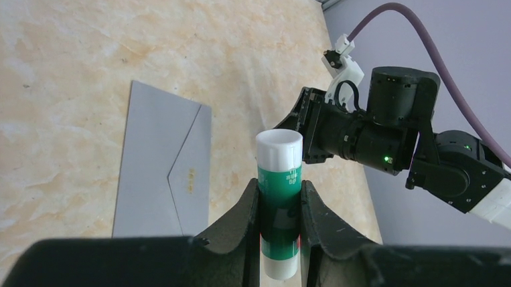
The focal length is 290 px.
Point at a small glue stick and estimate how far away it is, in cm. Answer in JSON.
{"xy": [278, 142], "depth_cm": 11.6}
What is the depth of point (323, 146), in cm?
38.4
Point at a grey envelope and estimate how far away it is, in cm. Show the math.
Location: (162, 199)
Opposite edges: (122, 158), (209, 169)
Span in pixels = sqrt((209 - 122)^2 + (169 - 158)^2) = 88 px
Physical span: about 10.8 cm
Distance = focal length * physical span / span in pixels = 290 * 10.8 / 88 = 35.6 cm
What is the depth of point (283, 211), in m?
0.126
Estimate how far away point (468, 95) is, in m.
0.644
